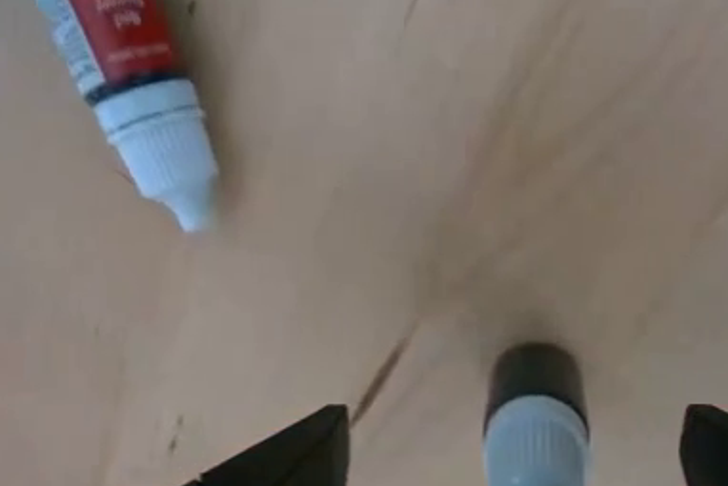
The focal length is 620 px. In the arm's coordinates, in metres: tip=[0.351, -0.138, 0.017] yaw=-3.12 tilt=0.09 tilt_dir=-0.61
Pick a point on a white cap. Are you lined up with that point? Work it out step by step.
White cap: pixel (534, 441)
Going straight down, the gripper lands at: (497, 434)
Gap right in the picture ~ 0.006 m
Gap up in the picture ~ 0.004 m
Picture right, in the arm's axes = (cos(yaw), sin(yaw)) = (cos(-3.12), sin(-3.12)) = (-1.000, -0.022)
Picture up, in the arm's axes = (-sin(yaw), cos(yaw)) = (0.022, -1.000)
Move = gap right * picture right + gap up * picture up = 0.006 * (-1.000, -0.022) + 0.004 * (0.022, -1.000) = (-0.006, -0.004) m
Goal = tip + move = (0.351, -0.138) + (-0.006, -0.004) = (0.345, -0.142) m
Length of the move = sqrt((-0.006)**2 + (-0.004)**2) = 0.007 m
Lined up (within 0.02 m)? 0.007 < 0.02, so yes
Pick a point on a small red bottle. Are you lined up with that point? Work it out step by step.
Small red bottle: pixel (121, 56)
Going straight down, the gripper lands at: (497, 434)
Gap right in the picture ~ -0.063 m
Gap up in the picture ~ 0.063 m
Picture right, in the arm's axes = (cos(yaw), sin(yaw)) = (cos(-3.12), sin(-3.12)) = (-1.000, -0.022)
Picture up, in the arm's axes = (-sin(yaw), cos(yaw)) = (0.022, -1.000)
Move = gap right * picture right + gap up * picture up = -0.063 * (-1.000, -0.022) + 0.063 * (0.022, -1.000) = (0.064, -0.062) m
Goal = tip + move = (0.351, -0.138) + (0.064, -0.062) = (0.415, -0.200) m
Length of the move = sqrt(0.064**2 + (-0.062)**2) = 0.089 m
Lined up (within 0.02 m)? 0.089 >= 0.02, so no
